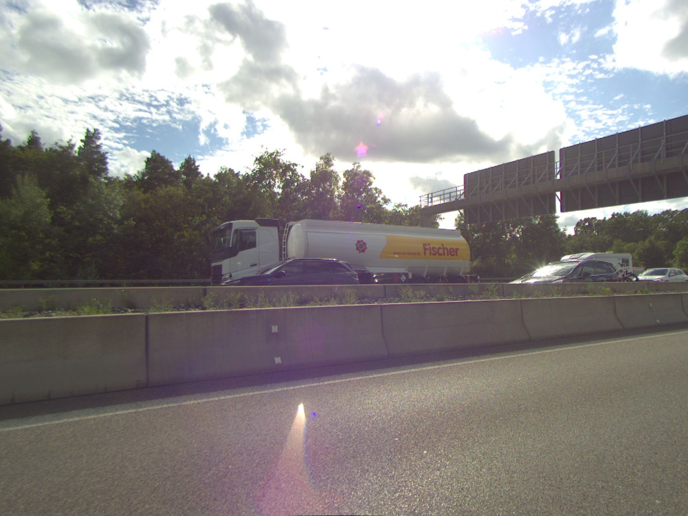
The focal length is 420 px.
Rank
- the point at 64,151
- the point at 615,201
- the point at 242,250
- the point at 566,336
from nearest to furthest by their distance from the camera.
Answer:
the point at 566,336, the point at 242,250, the point at 615,201, the point at 64,151

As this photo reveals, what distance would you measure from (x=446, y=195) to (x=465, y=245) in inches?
654

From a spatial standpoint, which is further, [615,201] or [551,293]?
[615,201]

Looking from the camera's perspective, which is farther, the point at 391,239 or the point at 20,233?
the point at 20,233

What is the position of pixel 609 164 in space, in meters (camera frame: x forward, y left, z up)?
(26.44, -16.56, 5.60)

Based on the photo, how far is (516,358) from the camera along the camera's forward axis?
679 centimetres

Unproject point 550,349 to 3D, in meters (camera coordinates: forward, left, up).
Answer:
(7.49, -3.65, -1.56)

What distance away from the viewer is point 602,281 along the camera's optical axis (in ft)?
41.4

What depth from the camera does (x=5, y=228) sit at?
2816 centimetres

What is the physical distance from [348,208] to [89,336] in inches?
1507

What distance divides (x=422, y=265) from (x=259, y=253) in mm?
8493

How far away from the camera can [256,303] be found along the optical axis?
6309mm

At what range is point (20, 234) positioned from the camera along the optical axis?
2774 centimetres

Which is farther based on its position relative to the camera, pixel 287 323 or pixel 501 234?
pixel 501 234

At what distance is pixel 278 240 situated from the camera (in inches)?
669

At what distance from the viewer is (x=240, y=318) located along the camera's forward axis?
577 cm

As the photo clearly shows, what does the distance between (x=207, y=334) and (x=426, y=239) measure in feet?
55.1

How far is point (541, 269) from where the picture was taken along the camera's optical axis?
53.1 m

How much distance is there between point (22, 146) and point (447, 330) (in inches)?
2573

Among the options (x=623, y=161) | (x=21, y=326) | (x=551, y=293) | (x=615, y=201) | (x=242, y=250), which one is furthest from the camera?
(x=615, y=201)

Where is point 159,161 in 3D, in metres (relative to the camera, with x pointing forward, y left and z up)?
(52.43, 22.85, 11.46)

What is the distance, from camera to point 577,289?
1163 centimetres

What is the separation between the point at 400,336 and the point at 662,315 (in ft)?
29.3
